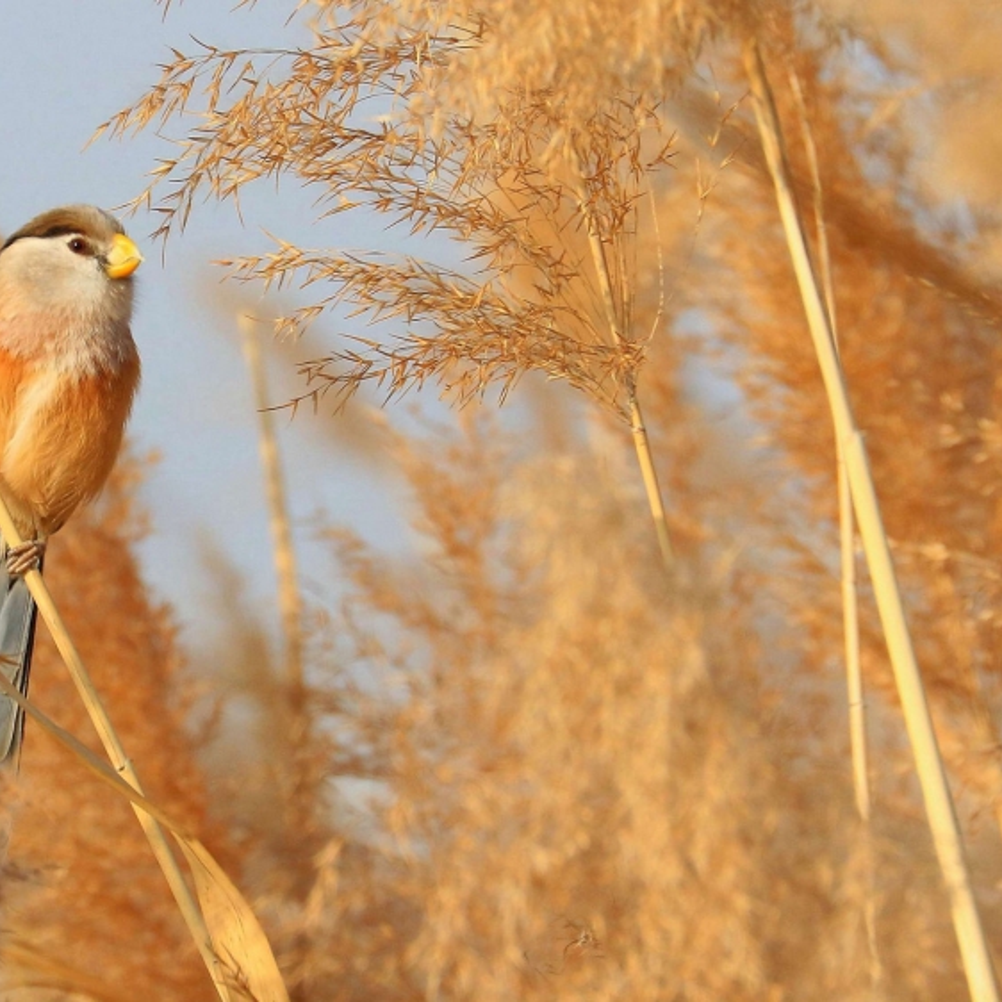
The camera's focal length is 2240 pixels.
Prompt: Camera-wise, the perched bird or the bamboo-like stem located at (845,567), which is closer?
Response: the bamboo-like stem

